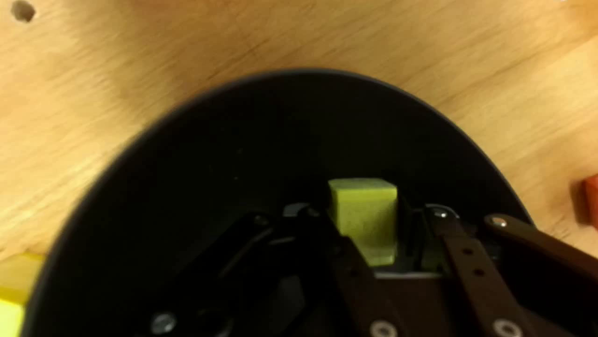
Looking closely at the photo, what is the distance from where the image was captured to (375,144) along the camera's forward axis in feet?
0.511

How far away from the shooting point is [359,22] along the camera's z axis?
0.554ft

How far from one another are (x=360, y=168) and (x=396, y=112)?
0.101ft

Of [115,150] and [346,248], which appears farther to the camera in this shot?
[115,150]

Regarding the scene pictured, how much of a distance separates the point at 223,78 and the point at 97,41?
0.058 m

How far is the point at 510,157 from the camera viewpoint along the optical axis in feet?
0.608

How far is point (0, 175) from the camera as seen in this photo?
15.8cm

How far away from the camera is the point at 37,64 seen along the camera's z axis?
15.5cm

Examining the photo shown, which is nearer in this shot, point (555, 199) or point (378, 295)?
point (378, 295)

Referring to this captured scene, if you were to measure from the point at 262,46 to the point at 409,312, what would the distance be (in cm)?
13.2

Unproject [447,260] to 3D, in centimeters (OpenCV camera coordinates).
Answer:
(4.1, 2.5, 9.5)

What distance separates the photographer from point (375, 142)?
0.510ft

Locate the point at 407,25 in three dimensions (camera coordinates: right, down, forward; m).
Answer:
(0.054, -0.073, 0.172)

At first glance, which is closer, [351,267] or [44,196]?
[351,267]

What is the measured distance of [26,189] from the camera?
6.29 inches

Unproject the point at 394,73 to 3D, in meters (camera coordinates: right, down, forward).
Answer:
(0.047, -0.049, 0.173)

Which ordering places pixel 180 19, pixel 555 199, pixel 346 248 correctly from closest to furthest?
pixel 346 248, pixel 180 19, pixel 555 199

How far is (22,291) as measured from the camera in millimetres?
133

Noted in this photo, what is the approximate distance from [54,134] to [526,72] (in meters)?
0.237

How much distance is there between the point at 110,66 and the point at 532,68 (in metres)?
0.212

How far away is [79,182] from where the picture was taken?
162 millimetres

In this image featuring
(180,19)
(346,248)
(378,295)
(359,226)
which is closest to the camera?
(378,295)

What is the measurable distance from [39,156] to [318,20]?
0.146 meters
